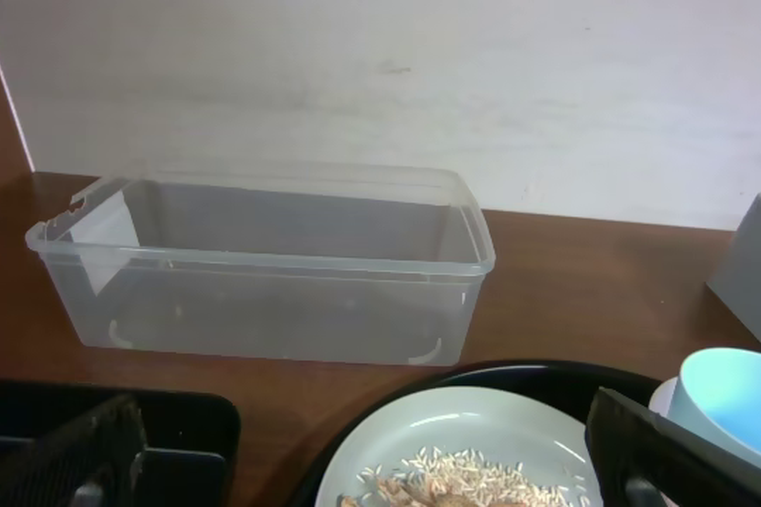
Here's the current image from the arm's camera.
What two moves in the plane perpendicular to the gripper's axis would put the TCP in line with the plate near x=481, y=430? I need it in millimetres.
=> Right 72mm / down 156mm
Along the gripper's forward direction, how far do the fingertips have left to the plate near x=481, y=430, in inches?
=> 6in
